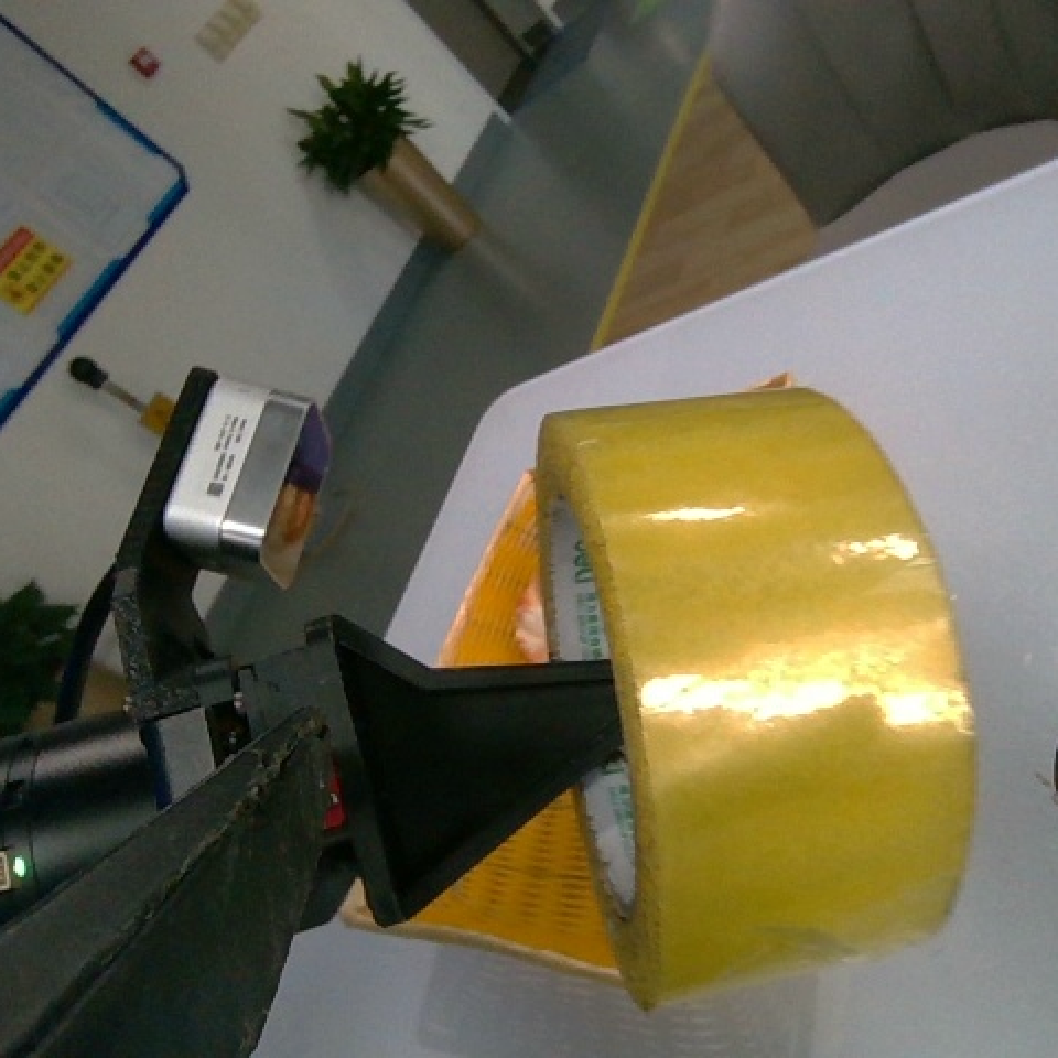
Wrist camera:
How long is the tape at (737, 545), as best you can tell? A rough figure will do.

Probably 0.08m.

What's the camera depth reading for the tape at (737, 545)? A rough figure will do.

Somewhere near 0.11m.

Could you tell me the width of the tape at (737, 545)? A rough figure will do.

Close to 0.04m.

